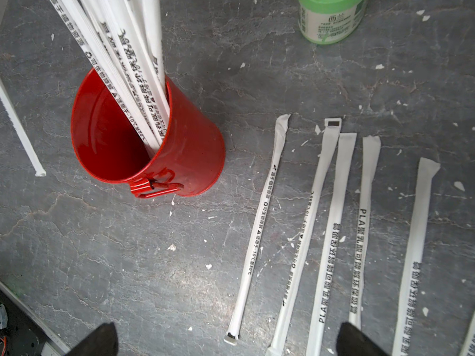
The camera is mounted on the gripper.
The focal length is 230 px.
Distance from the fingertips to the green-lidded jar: 10 in.
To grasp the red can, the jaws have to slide left.
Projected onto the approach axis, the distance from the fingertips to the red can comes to 5 in.
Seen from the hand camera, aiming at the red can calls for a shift up.
